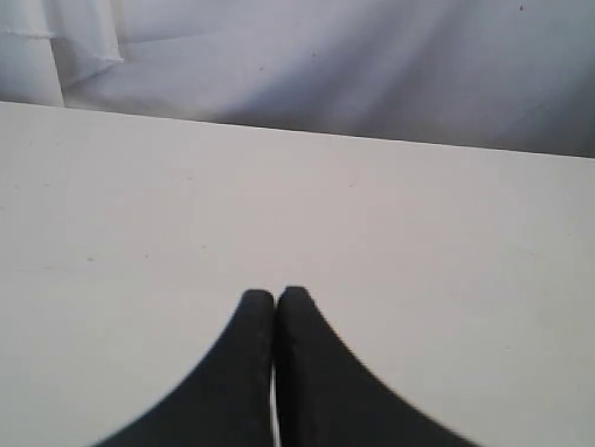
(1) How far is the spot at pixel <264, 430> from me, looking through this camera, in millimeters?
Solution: Estimated at 67 millimeters.
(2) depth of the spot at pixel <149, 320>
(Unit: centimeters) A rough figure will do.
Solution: The depth is 40 centimeters.
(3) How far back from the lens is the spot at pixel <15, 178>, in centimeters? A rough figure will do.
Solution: The depth is 54 centimeters.
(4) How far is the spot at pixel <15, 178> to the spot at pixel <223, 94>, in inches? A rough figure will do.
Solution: Around 14 inches.
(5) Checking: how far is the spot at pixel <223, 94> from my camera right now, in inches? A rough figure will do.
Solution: The spot at pixel <223, 94> sits about 33 inches away.
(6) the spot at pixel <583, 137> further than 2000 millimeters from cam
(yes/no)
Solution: No.
